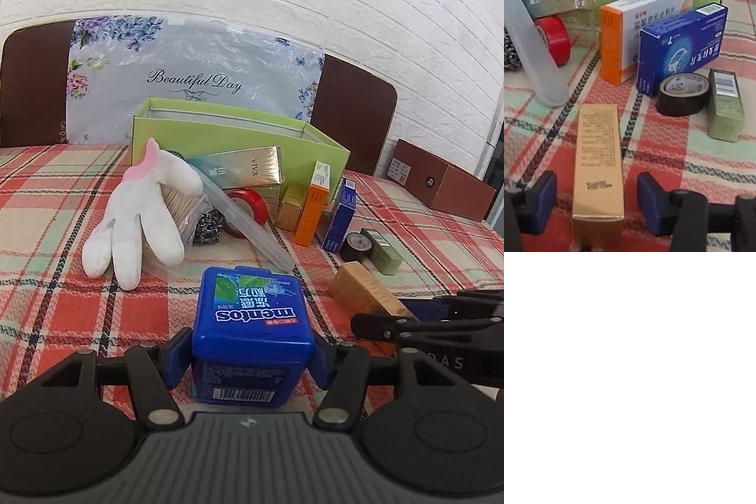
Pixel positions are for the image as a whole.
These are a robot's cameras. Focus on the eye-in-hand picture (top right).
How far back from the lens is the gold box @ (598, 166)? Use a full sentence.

The camera is separated from the gold box @ (598, 166) by 15 cm.

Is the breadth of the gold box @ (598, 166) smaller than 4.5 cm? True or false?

true

